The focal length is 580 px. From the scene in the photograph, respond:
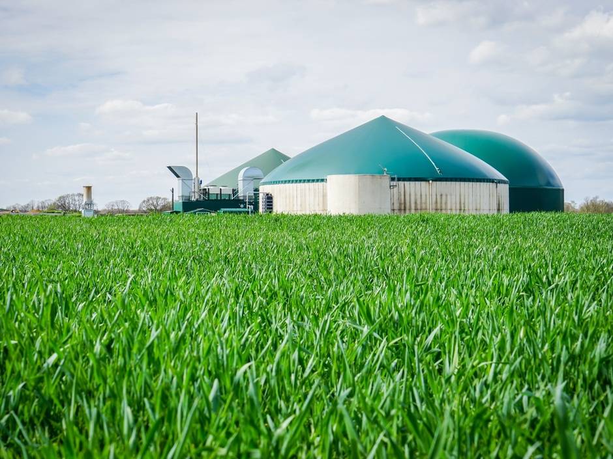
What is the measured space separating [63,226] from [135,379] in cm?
1070

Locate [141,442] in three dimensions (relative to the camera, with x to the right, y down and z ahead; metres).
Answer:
(-0.38, 0.49, 1.32)

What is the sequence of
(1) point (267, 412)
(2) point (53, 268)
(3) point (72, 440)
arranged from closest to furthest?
(3) point (72, 440)
(1) point (267, 412)
(2) point (53, 268)

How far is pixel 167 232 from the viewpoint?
9133 mm

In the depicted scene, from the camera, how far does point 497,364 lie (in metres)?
1.77

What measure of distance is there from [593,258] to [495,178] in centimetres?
3144

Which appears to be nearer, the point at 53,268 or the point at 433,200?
the point at 53,268

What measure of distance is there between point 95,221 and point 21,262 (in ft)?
31.3

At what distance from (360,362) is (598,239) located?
702 centimetres

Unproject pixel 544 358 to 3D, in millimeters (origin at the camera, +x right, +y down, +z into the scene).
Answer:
(709, 384, 1720)

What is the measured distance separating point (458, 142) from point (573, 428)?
4840 cm

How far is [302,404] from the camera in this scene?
1.49 meters

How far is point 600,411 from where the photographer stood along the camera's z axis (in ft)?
4.95

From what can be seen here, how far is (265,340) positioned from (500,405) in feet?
3.10

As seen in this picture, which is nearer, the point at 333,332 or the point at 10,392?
the point at 10,392

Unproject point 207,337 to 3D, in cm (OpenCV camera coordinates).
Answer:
(-34, 37, 199)

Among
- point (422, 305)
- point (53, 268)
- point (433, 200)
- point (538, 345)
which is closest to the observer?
point (538, 345)

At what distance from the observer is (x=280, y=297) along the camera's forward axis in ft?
9.71

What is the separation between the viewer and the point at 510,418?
4.46ft

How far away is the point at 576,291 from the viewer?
312 cm

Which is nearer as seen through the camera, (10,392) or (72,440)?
(72,440)

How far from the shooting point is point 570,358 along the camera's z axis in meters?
1.88

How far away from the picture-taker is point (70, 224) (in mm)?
12367
